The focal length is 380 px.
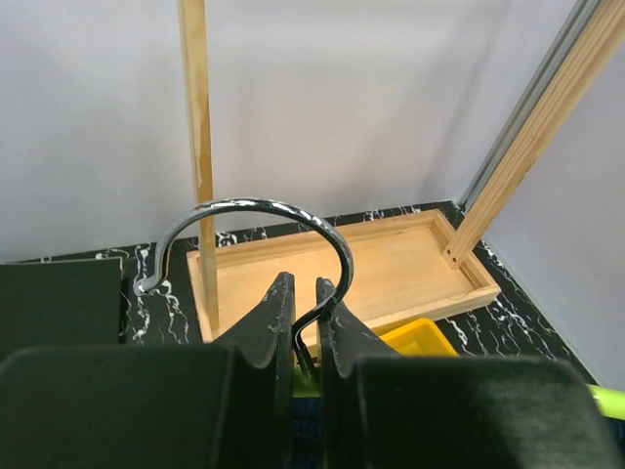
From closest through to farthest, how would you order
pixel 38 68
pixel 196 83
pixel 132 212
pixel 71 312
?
1. pixel 196 83
2. pixel 38 68
3. pixel 71 312
4. pixel 132 212

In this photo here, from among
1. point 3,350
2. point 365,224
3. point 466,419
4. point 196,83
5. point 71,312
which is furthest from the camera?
point 365,224

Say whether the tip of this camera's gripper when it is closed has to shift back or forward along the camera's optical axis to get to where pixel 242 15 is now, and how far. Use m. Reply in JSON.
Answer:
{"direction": "forward", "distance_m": 0.355}

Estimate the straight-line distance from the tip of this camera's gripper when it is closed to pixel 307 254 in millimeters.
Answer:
648

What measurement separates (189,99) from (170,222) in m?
0.447

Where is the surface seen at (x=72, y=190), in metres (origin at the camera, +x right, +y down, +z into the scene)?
(-0.397, -0.079, 0.621)

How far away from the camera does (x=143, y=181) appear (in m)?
0.652

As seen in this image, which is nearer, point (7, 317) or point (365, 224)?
point (7, 317)

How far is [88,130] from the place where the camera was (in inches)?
21.82

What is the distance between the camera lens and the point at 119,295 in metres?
0.655

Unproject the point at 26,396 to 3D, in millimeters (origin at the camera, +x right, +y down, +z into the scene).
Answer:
(-24, 13, 31)

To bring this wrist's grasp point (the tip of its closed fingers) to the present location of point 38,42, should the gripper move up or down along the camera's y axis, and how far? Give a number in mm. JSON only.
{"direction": "up", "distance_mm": 255}

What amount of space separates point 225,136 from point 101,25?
226 mm

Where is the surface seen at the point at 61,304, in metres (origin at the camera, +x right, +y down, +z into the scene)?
(-0.408, 0.107, 0.608)

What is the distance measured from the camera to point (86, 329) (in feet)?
1.958

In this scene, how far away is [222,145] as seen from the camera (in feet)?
2.124

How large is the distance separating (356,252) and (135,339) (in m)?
0.457

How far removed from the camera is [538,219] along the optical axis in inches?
31.54

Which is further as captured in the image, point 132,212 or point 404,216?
point 404,216

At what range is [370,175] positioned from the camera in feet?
2.724

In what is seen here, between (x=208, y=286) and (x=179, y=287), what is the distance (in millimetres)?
178

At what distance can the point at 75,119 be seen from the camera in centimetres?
53.6

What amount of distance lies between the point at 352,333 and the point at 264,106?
585 millimetres

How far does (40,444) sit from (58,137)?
0.645m

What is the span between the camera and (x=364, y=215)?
35.86 inches

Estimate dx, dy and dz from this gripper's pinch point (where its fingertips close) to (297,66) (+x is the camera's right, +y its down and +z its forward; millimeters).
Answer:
(-23, -283, 436)

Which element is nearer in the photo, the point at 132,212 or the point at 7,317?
the point at 7,317
